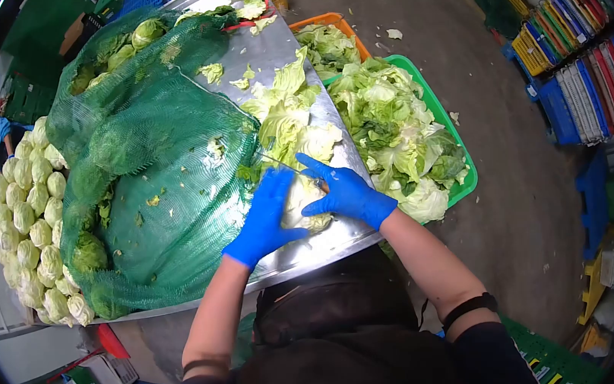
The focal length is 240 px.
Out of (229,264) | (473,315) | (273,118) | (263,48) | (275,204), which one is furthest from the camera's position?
(263,48)

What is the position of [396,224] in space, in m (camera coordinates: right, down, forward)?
(0.135, 0.050, 0.335)

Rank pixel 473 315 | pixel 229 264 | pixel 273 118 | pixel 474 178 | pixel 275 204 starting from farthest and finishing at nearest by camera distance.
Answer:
pixel 474 178, pixel 273 118, pixel 275 204, pixel 229 264, pixel 473 315

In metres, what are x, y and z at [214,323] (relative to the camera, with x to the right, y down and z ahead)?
(-0.142, 0.205, 0.300)

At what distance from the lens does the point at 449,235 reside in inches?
56.70

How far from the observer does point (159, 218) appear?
54.4cm

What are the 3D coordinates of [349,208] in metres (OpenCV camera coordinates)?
(0.068, 0.027, 0.372)

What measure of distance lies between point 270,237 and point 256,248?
29 mm

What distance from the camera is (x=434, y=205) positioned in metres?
0.660

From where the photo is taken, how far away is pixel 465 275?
0.252m

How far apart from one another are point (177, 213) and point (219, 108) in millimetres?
289

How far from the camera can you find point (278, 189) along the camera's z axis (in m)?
0.390

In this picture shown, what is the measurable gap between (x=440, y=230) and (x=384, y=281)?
1.228m

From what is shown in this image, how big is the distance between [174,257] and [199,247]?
88 millimetres

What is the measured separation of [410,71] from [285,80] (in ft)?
1.842

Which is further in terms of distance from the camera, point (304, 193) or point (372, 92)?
point (372, 92)

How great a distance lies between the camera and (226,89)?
57.8 cm

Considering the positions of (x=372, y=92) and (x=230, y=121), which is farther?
(x=372, y=92)

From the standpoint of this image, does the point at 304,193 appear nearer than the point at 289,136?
Yes

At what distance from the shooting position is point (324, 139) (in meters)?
0.511

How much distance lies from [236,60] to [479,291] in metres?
0.769

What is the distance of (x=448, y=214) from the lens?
1.367m

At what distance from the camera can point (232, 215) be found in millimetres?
543
